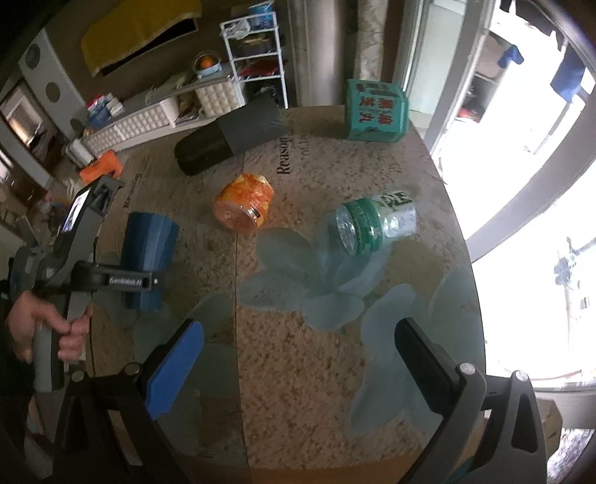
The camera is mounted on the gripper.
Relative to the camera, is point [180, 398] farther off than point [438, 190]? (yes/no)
no
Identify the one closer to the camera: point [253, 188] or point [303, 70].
point [253, 188]
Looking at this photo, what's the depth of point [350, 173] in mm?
321mm
